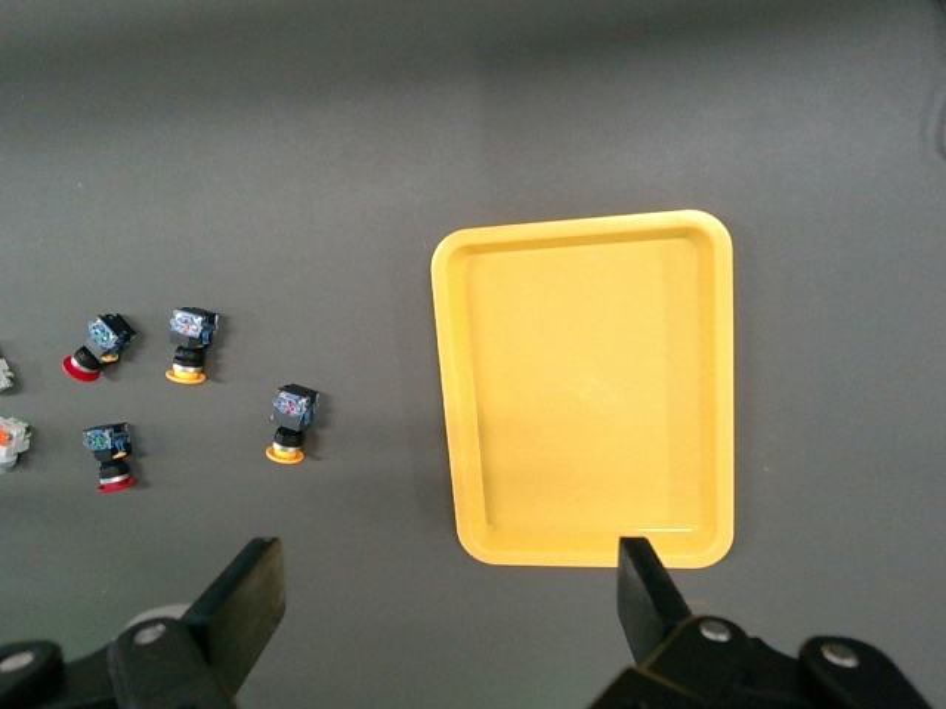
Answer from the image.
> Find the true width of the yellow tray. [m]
Roughly 0.262 meters.
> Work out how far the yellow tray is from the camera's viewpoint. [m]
Looks like 0.544 meters.
